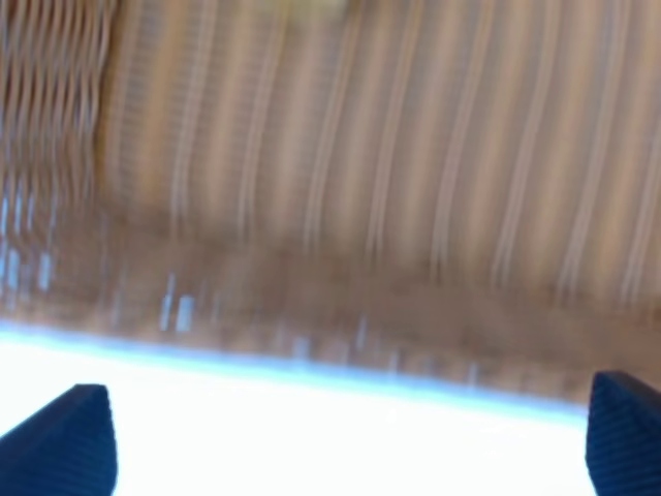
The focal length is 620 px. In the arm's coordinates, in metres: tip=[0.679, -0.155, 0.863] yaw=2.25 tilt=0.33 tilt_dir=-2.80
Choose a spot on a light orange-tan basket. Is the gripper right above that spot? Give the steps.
Light orange-tan basket: pixel (396, 186)
Where the gripper would land: (318, 335)
Error right in the image ≈ 0.037 m
Error up in the image ≈ 0.046 m
Image right, in the arm's axes = (cos(yaw), sin(yaw)) = (cos(2.25), sin(2.25)) = (-0.628, 0.778)
Image up, in the arm's axes = (-sin(yaw), cos(yaw)) = (-0.778, -0.628)
Move = error right × image right + error up × image up = 0.037 × (-0.628, 0.778) + 0.046 × (-0.778, -0.628) = (-0.059, 0.000) m
Target = tip + move = (0.679, -0.155) + (-0.059, 0.000) = (0.620, -0.155) m
Distance to move = √((-0.059)² + 0.000²) = 0.059 m
Lined up (within 0.02 m)? 0.059 ≥ 0.02, so no
